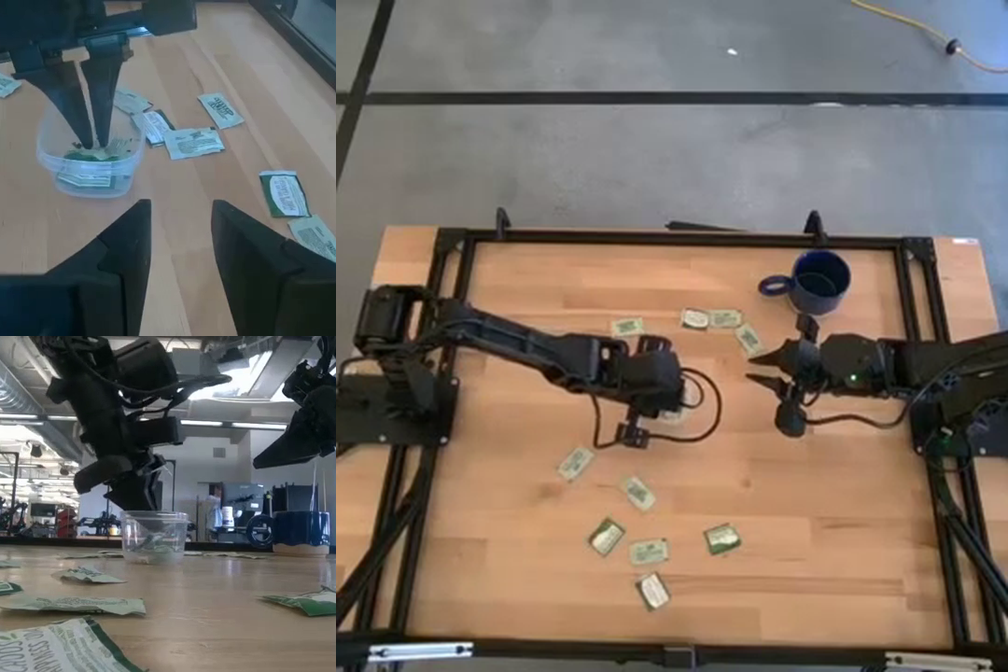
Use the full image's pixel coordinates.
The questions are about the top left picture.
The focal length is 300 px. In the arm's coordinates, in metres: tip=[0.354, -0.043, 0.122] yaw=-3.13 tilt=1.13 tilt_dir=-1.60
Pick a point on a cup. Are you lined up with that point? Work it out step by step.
Cup: pixel (74, 176)
Spot straight below the gripper: (155, 328)
Offset right in the image ≈ -0.069 m
Offset up in the image ≈ 0.101 m
Image right, in the arm's axes = (cos(yaw), sin(yaw)) = (cos(-3.13), sin(-3.13)) = (-1.000, -0.012)
Image up, in the arm's axes = (-sin(yaw), cos(yaw)) = (0.012, -1.000)
Move = offset right · image right + offset up · image up = -0.069 · (-1.000, -0.012) + 0.101 · (0.012, -1.000) = (0.070, -0.100) m
New position = tip + move = (0.354, -0.043) + (0.070, -0.100) = (0.424, -0.143) m
Length of the move = √(0.070² + (-0.100)²) = 0.122 m
Lined up (within 0.02 m)? 0.122 ≥ 0.02, so no
